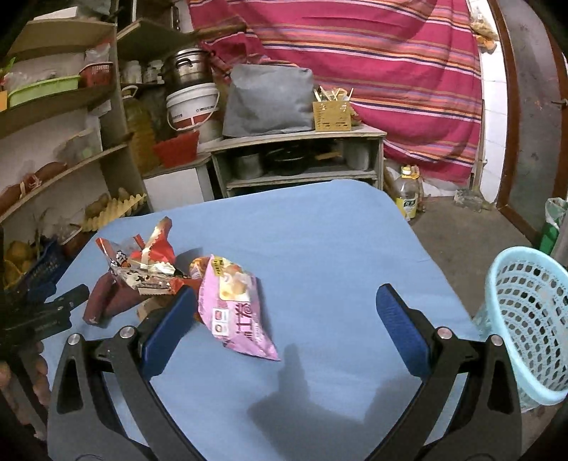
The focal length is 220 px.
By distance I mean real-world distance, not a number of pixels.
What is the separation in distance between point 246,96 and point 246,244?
2.702ft

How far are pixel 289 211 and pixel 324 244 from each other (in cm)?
11.3

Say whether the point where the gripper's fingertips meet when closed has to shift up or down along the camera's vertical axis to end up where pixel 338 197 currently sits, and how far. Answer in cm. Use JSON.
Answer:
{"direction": "up", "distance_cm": 9.2}

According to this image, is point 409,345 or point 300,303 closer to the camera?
point 409,345

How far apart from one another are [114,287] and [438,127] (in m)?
1.633

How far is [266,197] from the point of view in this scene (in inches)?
17.72

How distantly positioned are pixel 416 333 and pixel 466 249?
1242mm

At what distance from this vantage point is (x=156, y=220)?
1.462ft

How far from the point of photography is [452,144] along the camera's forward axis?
3.524 feet

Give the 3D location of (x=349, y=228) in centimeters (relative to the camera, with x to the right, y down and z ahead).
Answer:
(10.0, 0.3, 32.3)

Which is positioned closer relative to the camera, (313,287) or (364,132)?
(313,287)

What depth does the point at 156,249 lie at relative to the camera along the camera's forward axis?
233 mm

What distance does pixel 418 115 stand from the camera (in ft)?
3.356

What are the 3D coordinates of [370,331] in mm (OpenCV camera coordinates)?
(81, 99, 178)

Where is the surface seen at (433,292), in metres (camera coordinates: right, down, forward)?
(0.168, 0.074, 0.195)

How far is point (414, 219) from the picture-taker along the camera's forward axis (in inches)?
46.04

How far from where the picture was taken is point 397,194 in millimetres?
1092

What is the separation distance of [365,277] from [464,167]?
5.214ft

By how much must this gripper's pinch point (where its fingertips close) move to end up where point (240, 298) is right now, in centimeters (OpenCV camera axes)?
(-4.1, 3.1, 6.6)

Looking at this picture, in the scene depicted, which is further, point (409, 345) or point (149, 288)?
point (149, 288)

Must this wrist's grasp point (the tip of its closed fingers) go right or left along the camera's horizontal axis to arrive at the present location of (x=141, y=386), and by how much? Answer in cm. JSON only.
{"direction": "left", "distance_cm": 4.1}

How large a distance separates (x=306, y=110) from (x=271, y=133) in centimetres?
19.7

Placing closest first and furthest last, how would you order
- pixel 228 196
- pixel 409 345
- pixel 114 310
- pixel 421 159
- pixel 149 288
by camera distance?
pixel 409 345
pixel 149 288
pixel 114 310
pixel 228 196
pixel 421 159

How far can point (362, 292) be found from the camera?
22.0 cm

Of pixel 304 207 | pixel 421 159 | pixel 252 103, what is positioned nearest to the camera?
pixel 304 207

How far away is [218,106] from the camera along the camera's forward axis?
1.035 m

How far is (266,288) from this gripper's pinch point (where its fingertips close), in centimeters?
12.4
